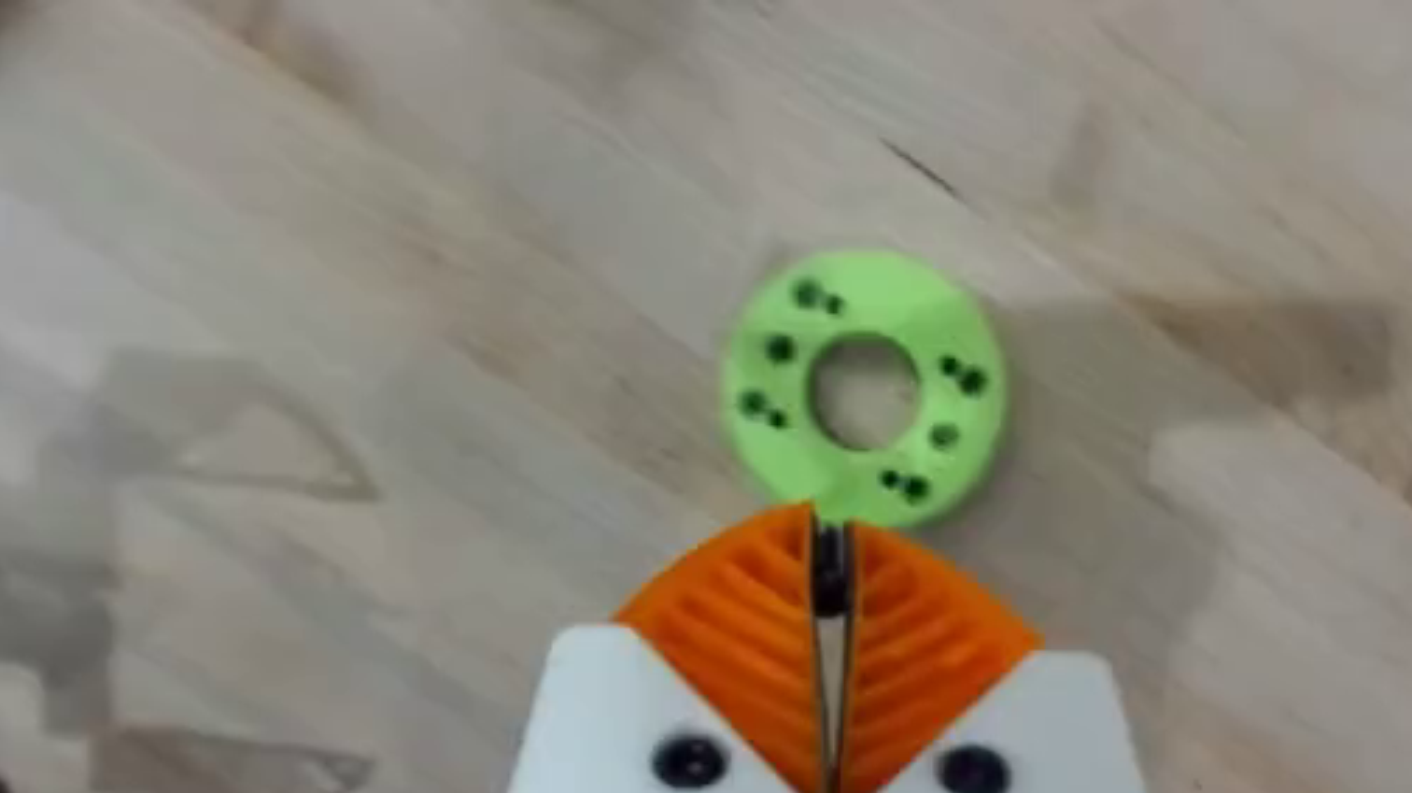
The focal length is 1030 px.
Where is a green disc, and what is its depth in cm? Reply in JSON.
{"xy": [850, 295], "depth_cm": 32.1}
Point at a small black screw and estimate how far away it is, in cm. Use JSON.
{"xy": [970, 769], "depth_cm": 14.0}
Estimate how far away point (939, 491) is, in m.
0.324
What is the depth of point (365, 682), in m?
0.371
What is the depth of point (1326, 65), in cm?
32.2
